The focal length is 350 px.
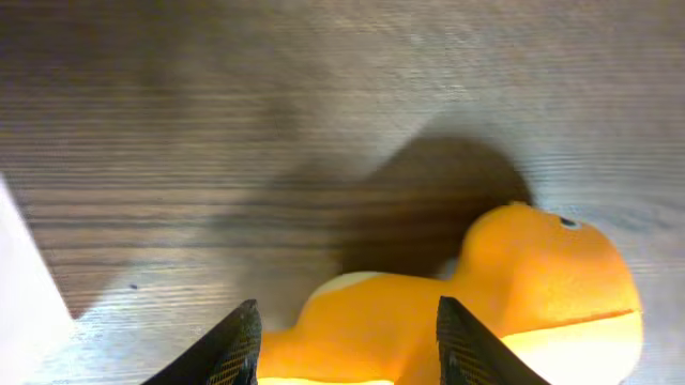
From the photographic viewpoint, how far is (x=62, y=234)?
0.488 feet

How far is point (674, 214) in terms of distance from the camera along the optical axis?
170mm

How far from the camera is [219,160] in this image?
14.3cm

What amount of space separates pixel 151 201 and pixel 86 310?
0.07 m

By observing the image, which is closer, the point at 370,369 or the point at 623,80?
the point at 370,369

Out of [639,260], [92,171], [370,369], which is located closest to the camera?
[370,369]

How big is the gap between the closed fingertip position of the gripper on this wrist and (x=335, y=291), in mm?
45

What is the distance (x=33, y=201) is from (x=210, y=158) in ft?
0.25

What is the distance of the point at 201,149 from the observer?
141 millimetres

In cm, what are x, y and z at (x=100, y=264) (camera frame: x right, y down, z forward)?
(-10.8, 3.3, 15.5)

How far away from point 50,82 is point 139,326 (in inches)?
4.49

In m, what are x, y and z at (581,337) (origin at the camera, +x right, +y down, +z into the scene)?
(0.082, 0.049, 0.116)

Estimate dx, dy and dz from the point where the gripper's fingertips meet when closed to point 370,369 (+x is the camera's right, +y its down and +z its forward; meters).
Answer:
(0.011, 0.024, 0.019)

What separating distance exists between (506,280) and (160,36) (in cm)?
15.4

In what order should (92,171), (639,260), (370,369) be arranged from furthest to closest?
(639,260), (92,171), (370,369)

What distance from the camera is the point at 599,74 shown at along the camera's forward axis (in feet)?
0.47

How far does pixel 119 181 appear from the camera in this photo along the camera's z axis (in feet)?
0.47

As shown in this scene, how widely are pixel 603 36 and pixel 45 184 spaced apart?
23.4cm

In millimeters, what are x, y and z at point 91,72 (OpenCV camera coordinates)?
(-92, -44, 128)

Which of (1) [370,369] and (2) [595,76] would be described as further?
(2) [595,76]

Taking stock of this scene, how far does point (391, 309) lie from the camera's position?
12.8cm

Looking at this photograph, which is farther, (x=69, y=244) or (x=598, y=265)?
(x=69, y=244)

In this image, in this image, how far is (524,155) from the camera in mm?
153

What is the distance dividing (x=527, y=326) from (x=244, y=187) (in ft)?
0.39

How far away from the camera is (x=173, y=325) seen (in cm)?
16.9

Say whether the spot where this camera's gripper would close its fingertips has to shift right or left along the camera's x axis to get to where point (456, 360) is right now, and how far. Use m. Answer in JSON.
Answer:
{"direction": "right", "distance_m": 0.027}

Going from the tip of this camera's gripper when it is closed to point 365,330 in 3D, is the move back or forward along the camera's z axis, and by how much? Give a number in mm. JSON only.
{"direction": "forward", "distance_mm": 28}
